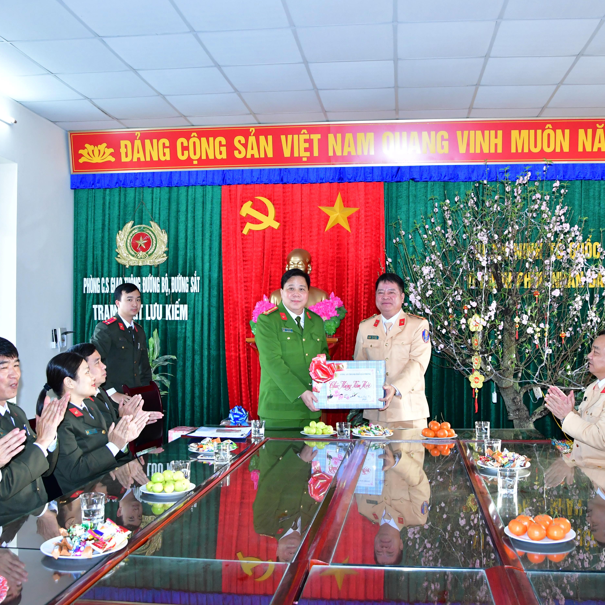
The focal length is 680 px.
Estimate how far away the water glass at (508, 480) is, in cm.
247.7
